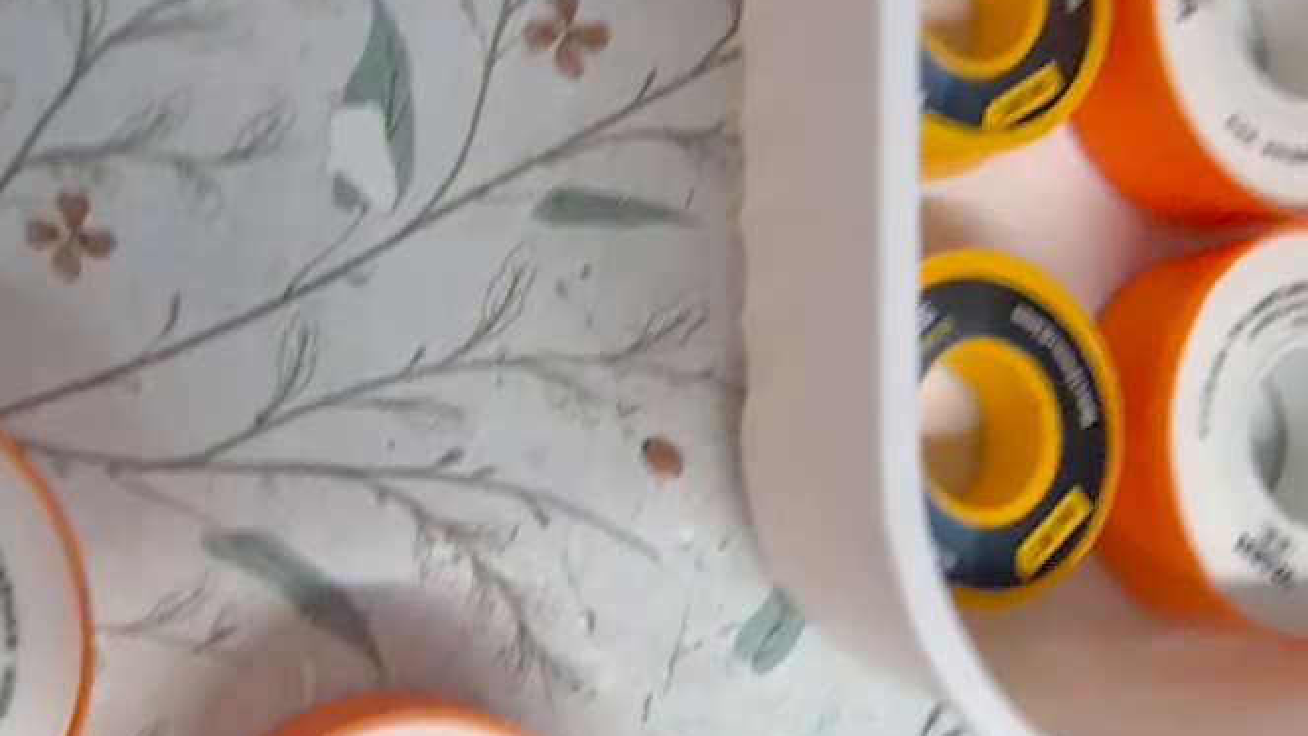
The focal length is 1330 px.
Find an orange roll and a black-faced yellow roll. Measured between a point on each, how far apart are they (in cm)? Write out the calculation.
Orange roll: pixel (1267, 95), depth ≈ 23.1 cm
Black-faced yellow roll: pixel (1017, 375), depth ≈ 22.4 cm
Offset across the image ≈ 6.6 cm
Depth offset = 23.1 − 22.4 = 0.7 cm
Distance = √(offset across the image² + depth offset²) = √(6.6² + 0.7²) = 6.6 cm
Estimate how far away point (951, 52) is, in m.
0.232
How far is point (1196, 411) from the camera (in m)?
0.228
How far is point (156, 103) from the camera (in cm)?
20.2
